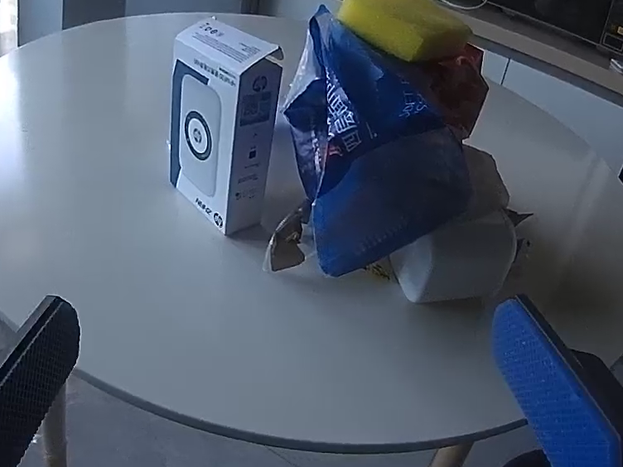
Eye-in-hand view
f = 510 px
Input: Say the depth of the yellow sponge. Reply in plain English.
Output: The depth is 10.7 inches.
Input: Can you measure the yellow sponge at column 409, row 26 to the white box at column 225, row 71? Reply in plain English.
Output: approx 4.2 inches
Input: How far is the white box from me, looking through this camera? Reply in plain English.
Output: 11.2 inches from the camera.
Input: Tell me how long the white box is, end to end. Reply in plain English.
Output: It's 5.1 inches long.
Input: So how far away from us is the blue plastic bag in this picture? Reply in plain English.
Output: 10.2 inches.
